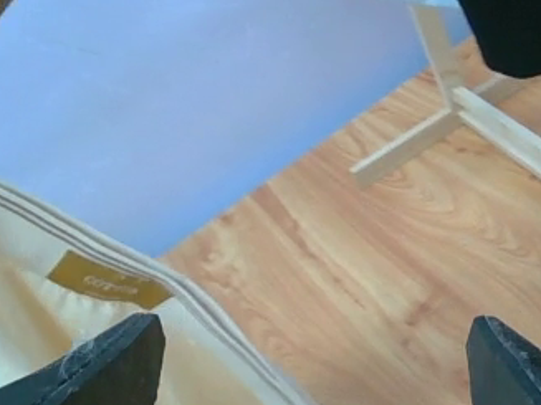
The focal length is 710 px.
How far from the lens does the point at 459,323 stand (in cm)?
55.5

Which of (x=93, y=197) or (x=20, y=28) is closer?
(x=20, y=28)

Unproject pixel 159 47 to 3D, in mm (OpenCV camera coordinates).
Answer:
(-116, -165, 786)

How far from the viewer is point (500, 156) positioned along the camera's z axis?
68.4 centimetres

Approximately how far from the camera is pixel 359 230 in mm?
702

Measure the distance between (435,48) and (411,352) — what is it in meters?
0.317

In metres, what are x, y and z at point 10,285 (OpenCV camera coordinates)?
(-0.111, 0.036, 0.318)

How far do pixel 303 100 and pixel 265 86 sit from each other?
0.052m

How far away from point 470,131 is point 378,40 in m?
0.199

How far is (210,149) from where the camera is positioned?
2.791 feet

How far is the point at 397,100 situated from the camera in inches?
33.55

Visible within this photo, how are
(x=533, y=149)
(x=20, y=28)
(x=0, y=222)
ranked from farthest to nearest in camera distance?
(x=20, y=28)
(x=533, y=149)
(x=0, y=222)

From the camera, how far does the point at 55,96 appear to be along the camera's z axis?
769 millimetres

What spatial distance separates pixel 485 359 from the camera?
0.409 feet

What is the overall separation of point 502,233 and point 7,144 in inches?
20.03

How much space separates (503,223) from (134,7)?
0.435 metres

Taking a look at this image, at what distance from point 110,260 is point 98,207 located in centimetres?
51.7

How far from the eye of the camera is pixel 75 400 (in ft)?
0.332

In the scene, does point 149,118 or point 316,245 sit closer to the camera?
point 316,245

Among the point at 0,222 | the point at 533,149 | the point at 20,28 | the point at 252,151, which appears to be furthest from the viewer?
the point at 252,151

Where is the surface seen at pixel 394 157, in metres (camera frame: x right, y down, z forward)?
(0.133, -0.047, 0.748)

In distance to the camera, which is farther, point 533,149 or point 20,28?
point 20,28

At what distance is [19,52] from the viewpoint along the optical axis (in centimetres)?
74.1
